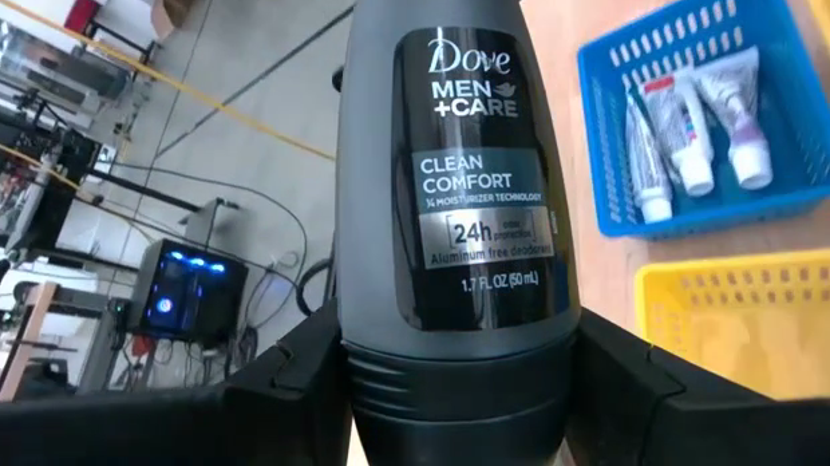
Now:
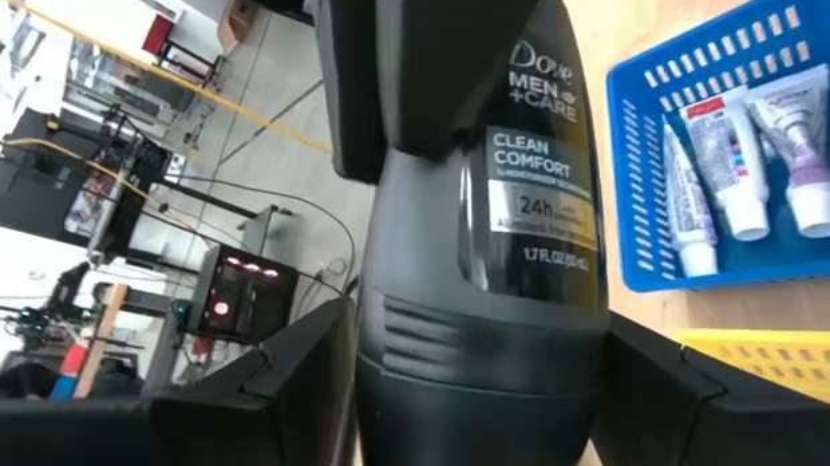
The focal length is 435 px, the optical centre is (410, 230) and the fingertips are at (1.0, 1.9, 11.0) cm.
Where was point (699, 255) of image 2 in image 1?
[658, 208]
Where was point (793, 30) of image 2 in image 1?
[731, 17]
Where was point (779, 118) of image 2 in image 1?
[721, 90]
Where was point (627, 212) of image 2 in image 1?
[600, 172]
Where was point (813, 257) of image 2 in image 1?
[749, 202]
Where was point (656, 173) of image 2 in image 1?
[620, 141]
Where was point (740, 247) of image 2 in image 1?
[691, 198]
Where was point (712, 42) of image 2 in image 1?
[666, 26]
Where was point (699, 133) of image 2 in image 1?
[655, 105]
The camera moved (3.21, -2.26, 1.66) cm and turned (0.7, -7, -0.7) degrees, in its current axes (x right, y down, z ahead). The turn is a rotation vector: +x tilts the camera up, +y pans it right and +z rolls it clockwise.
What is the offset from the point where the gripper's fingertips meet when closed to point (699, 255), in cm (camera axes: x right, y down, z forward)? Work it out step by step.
Match in image 1: (658, 208)
Lens distortion: small
With the camera's turn undone = (658, 208) rotated by (-0.7, 7, 0.7) degrees = (734, 215)
Parallax in y = 215 − 255 = -40 px
Pixels from centre = 215 − 230 = -15 px
Depth = (focal length × move down − pixels from centre × move ahead) / parallax = (435 × (-2.26) − (-15) × 1.66) / (-40) = (-983.1 − (-24.9)) / (-40) = -958.2 / (-40) = 24.0 cm
Right of the camera ≈ 16.2 cm
Down from the camera ≈ 1.4 cm
From the fingertips = (right, down, depth) − fingertips = (16.2, 1.4, 24.0) − (1.0, 1.9, 11.0) = (15.2, -0.5, 13.0) cm
If I closed now, would that point be between the fingertips? no
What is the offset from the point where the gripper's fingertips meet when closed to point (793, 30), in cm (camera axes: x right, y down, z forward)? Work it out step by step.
Match in image 1: (731, 17)
Lens distortion: small, but the parallax is too slight for a reliable depth
Depth by eye ≈ 23.5 cm
Right of the camera ≈ 20.9 cm
Down from the camera ≈ -11.0 cm
From the fingertips = (right, down, depth) − fingertips = (20.9, -11.0, 23.5) − (1.0, 1.9, 11.0) = (19.9, -12.9, 12.5) cm
If I closed now, would that point be between the fingertips? no
